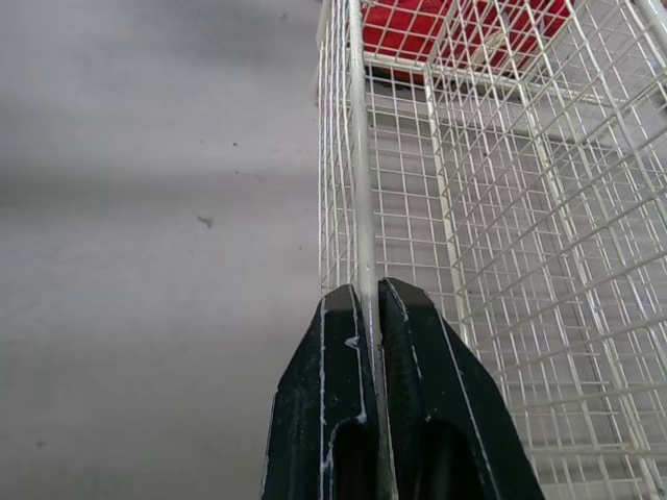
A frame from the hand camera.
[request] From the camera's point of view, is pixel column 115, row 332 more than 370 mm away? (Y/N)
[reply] N.
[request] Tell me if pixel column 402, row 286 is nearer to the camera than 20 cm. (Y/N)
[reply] Y.
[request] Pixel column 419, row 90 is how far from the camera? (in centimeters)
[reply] 28.3 cm.
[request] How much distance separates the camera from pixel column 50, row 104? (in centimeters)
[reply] 21.3 cm.
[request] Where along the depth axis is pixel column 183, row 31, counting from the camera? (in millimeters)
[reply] 254 mm.
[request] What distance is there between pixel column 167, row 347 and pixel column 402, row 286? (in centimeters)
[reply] 12.8 cm.
